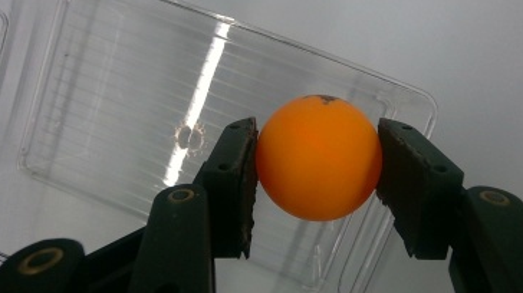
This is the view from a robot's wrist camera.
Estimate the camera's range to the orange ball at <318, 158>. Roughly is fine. 8 centimetres.
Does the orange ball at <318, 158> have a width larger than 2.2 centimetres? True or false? True.
